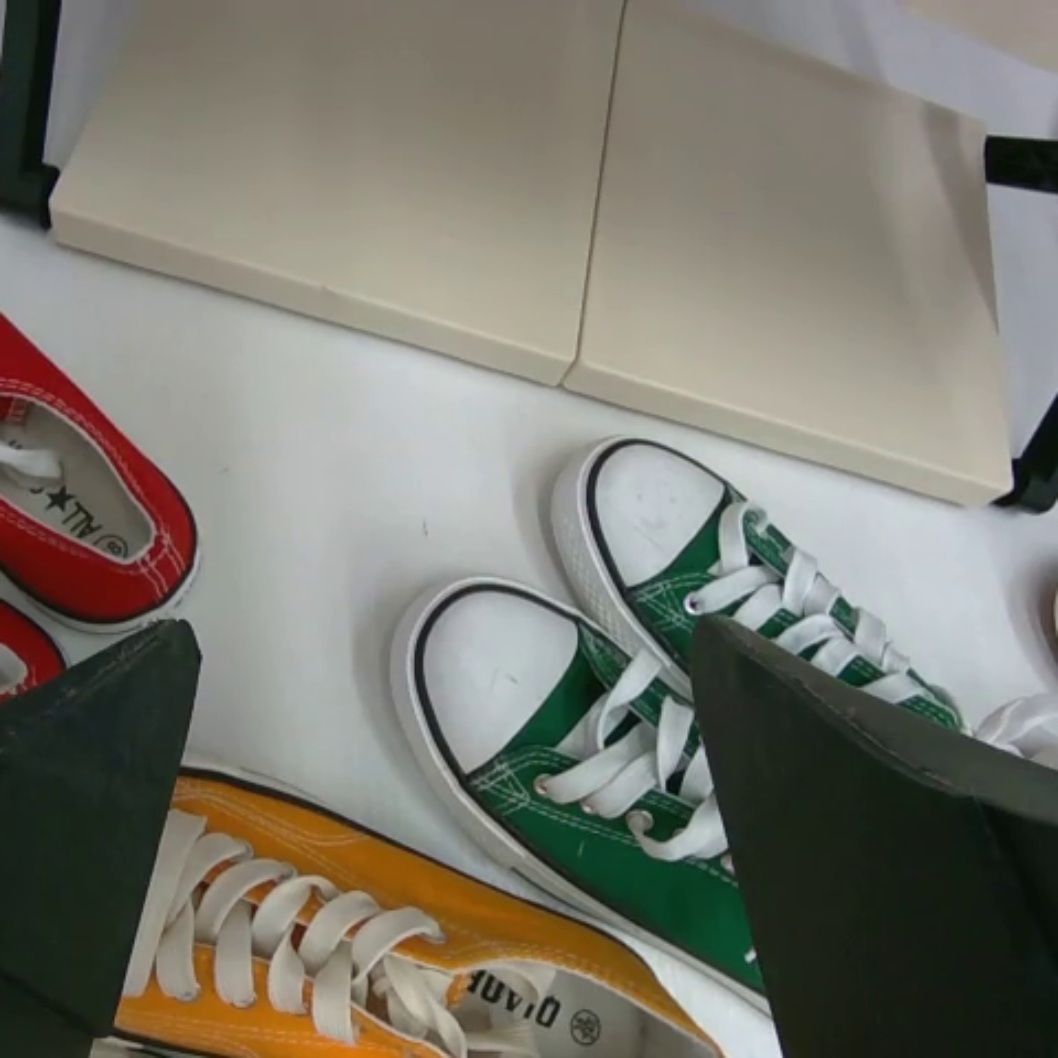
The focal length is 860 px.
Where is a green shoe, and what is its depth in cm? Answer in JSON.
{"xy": [552, 739], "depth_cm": 30.5}
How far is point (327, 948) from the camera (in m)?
0.244
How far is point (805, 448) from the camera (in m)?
0.412
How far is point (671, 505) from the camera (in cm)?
35.0
